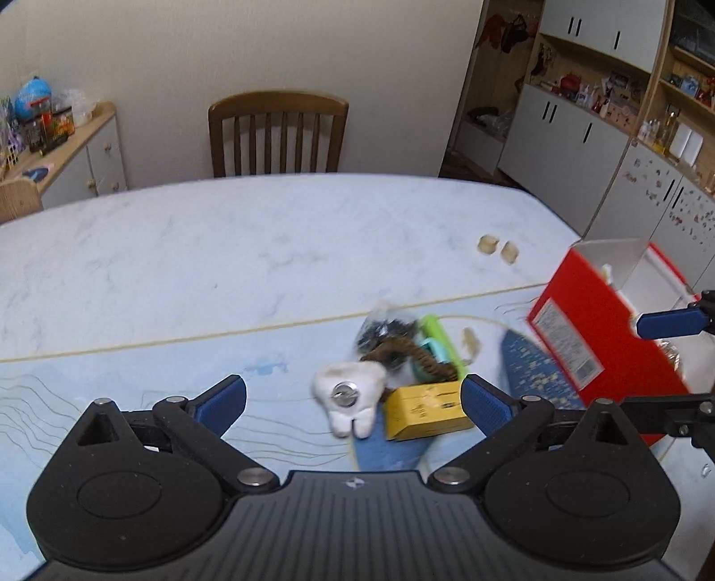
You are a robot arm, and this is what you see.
Question: is the surface at <409, 421> further away than 17 cm from cam
(yes/no)
Answer: Yes.

Question: Work out how much farther the surface at <561, 162> lies from the camera than the surface at <625, 359> does.
Answer: Around 162.0 cm.

Question: closer to camera: the surface at <297, 389> or the surface at <224, 271>?
Answer: The surface at <297, 389>.

Question: please estimate depth for the surface at <94, 309>
Answer: Around 27.0 cm.

Question: What's the depth to the surface at <561, 161>?
Answer: Around 184.6 cm.

